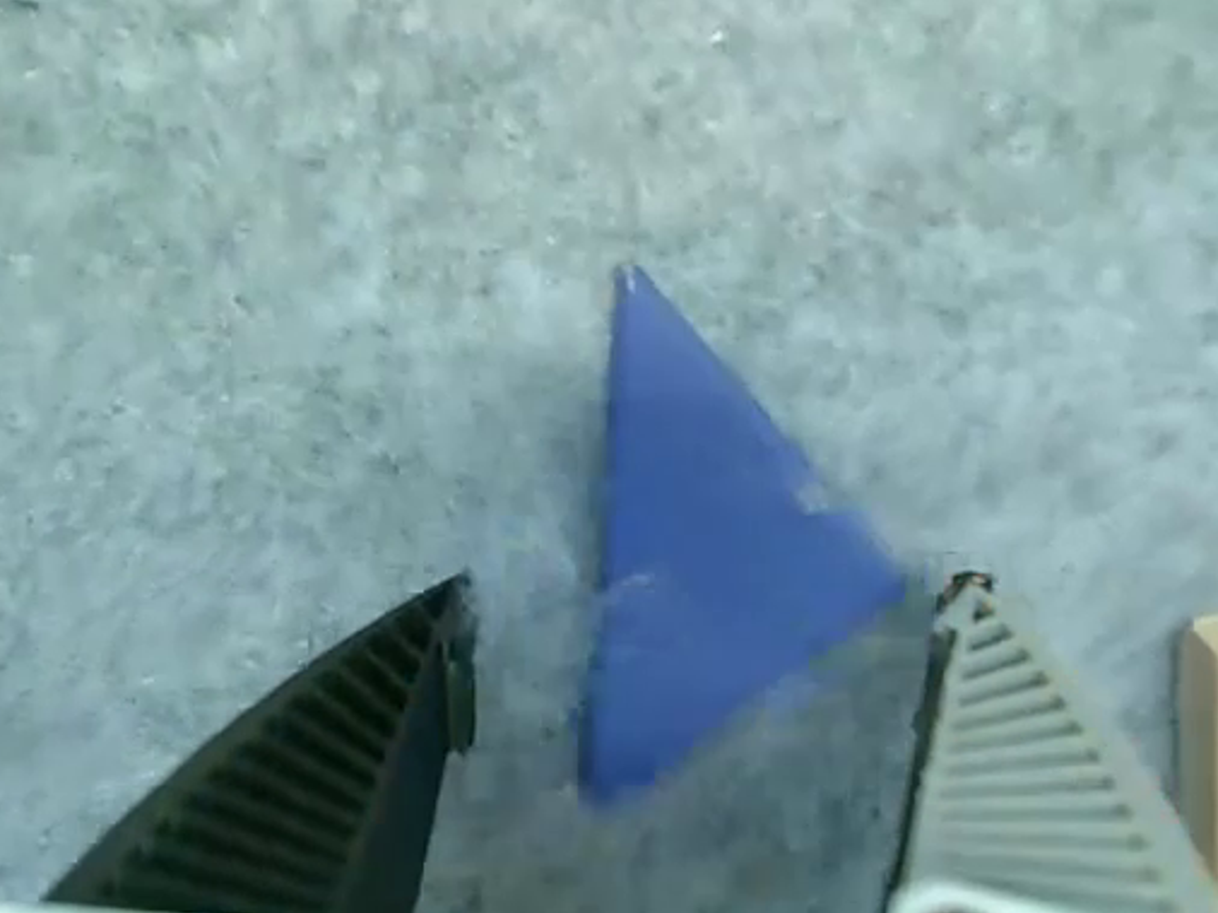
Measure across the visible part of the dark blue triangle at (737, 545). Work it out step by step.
Actual span ~ 3.1 cm
Endpoints: (599, 533), (894, 559)
Span in pixels = sqrt((894 - 599)**2 + (559 - 533)**2) = 296 px
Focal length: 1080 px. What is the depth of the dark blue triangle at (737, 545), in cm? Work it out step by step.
Depth = focal length * actual span / span in pixels = 1080 * 3.1 / 296 = 11.3 cm
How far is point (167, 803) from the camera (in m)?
0.091
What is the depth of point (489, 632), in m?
0.130
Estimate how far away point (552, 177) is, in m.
0.113
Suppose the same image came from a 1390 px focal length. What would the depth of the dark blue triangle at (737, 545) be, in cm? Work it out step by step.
Depth = focal length * actual span / span in pixels = 1390 * 3.1 / 296 = 14.6 cm
